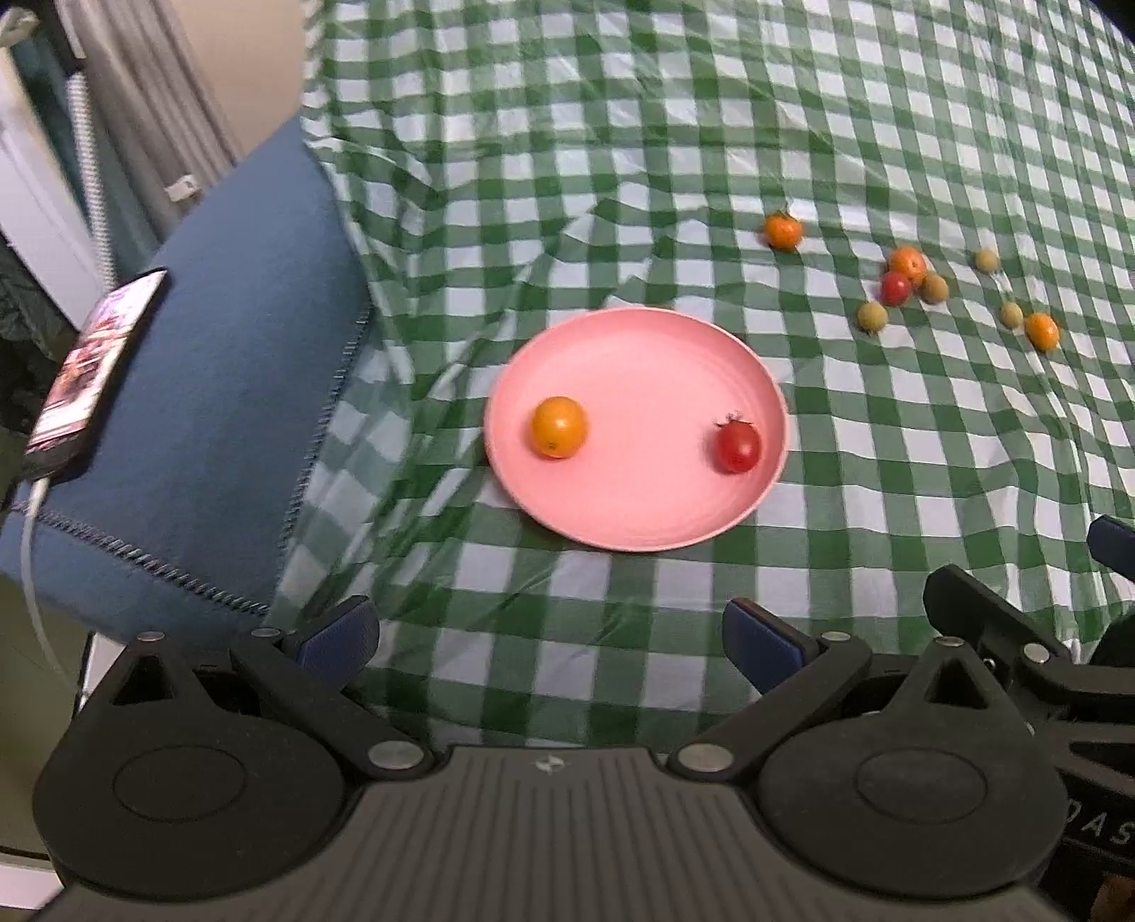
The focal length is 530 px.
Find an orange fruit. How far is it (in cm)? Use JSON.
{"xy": [557, 420], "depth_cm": 32.8}
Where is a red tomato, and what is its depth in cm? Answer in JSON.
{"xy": [738, 443], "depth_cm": 31.6}
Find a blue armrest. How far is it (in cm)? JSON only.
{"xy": [171, 532], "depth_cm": 21.6}
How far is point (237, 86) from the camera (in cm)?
63.4
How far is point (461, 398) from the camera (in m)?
0.384
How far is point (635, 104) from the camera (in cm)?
46.4
